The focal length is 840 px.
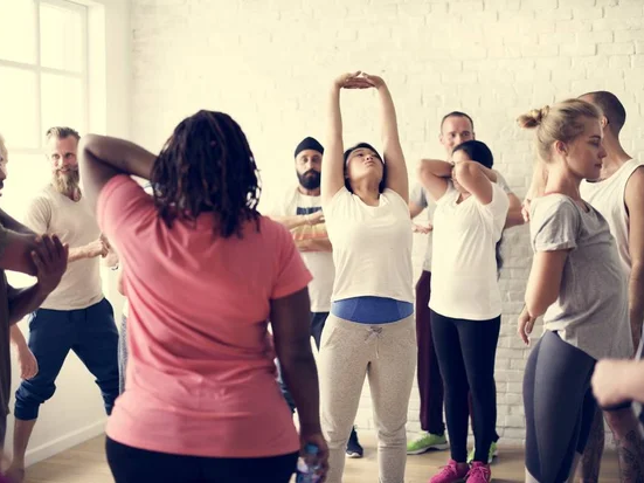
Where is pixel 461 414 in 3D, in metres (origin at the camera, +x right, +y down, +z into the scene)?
(0.66, 0.83, 4.00)

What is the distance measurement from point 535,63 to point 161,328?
135 inches

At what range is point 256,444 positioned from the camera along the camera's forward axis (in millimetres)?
1784

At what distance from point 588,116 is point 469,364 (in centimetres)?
156

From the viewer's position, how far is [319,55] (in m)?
5.02

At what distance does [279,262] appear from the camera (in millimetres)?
1886

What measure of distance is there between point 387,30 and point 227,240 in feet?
11.0

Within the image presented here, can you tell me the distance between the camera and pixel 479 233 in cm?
396

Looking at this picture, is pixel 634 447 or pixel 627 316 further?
pixel 634 447

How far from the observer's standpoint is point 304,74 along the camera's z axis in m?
5.05

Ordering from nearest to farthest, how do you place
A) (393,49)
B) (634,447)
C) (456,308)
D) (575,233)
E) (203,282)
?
(203,282), (575,233), (634,447), (456,308), (393,49)

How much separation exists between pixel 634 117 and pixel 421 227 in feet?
4.21

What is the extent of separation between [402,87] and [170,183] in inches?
126

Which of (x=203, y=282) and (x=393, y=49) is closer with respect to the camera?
(x=203, y=282)

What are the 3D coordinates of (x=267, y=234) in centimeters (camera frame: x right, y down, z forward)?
(-12, -2, 188)

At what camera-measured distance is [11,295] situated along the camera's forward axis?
2497mm

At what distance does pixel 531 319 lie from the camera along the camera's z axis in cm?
288

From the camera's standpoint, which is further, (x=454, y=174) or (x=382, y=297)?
(x=454, y=174)

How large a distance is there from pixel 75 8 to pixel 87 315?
1962 mm

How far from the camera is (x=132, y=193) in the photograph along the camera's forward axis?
191cm

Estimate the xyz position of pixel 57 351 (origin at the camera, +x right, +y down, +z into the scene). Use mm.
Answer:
(-1272, 529, 4021)

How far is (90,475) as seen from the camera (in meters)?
4.20

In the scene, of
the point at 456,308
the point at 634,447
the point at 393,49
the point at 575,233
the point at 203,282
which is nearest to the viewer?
the point at 203,282
